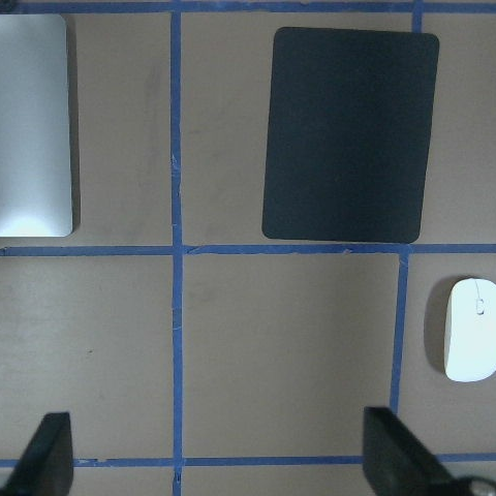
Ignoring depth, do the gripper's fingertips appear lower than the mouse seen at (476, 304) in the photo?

Yes.

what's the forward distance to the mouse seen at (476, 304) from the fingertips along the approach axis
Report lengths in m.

Around 0.335 m to go.

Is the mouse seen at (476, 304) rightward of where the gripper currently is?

yes

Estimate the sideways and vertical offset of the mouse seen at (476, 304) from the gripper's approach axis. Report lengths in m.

It's 0.295 m right and 0.038 m down in the gripper's frame.

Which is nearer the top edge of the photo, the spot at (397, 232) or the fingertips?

The spot at (397, 232) is nearer the top of the photo than the fingertips.

